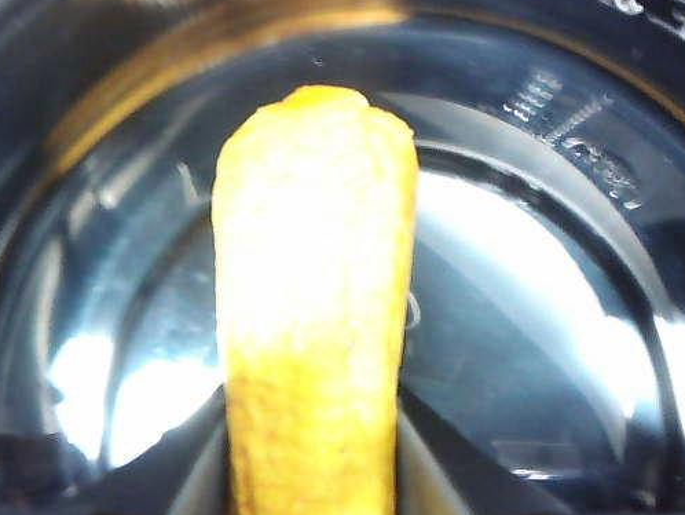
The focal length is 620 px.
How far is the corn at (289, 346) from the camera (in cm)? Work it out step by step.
Actual size ≈ 3.2 cm
Opposite edges: (219, 346), (402, 346)
Apparent size = 402 - 219 = 183 px
Depth = focal length × actual size / apparent size = 620 × 3.2 / 183 = 10.8 cm
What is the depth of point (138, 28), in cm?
12.1
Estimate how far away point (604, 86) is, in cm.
13.9
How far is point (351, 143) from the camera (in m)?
0.111
